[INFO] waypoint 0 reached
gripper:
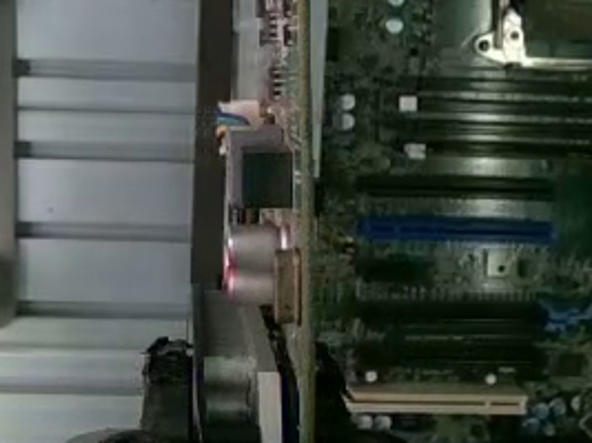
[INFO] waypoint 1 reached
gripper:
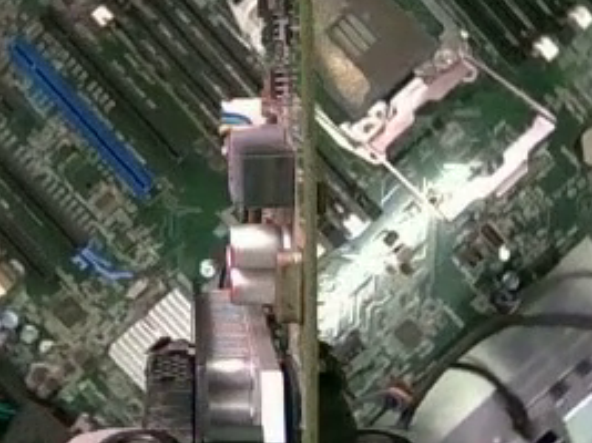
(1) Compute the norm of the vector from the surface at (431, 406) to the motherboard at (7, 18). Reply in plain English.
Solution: Best guess: 270 mm.
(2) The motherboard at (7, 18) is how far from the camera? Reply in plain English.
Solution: 374 mm, roughly.
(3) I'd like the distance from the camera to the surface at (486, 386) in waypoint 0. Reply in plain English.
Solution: I'd say 444 mm.
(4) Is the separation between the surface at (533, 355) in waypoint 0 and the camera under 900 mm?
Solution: Yep.
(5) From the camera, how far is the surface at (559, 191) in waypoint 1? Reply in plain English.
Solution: About 416 mm from the camera.
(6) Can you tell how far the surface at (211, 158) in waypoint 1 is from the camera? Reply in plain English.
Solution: Roughly 394 mm.
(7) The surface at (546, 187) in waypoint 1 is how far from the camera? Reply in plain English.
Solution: That's 415 mm.
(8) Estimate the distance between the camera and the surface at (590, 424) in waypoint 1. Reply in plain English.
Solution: The camera is 353 mm from the surface at (590, 424) in waypoint 1.
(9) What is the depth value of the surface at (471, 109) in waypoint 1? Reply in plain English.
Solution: About 403 mm from the camera.
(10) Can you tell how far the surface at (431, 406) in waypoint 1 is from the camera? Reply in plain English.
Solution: The surface at (431, 406) in waypoint 1 sits about 439 mm away.
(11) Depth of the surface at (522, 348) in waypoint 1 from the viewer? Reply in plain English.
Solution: Roughly 438 mm.
